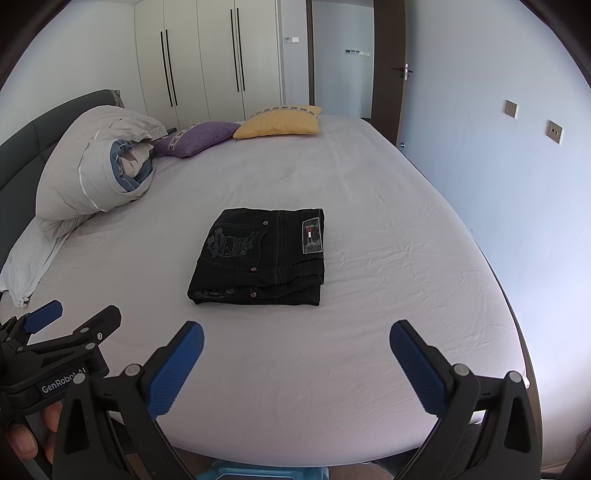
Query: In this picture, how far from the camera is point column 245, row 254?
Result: ~438 mm.
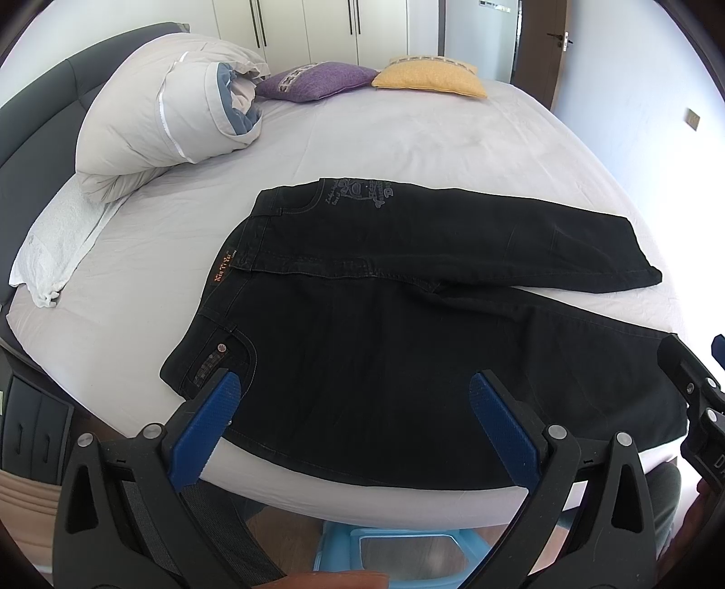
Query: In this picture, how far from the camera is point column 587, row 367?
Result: ~239 mm.
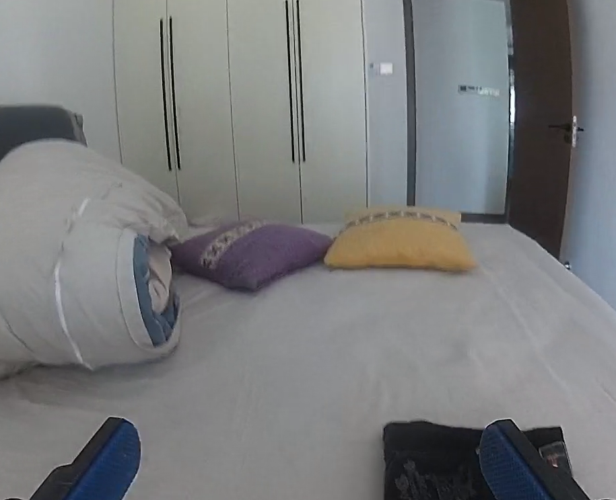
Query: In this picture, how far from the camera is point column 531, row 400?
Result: ~624 mm.
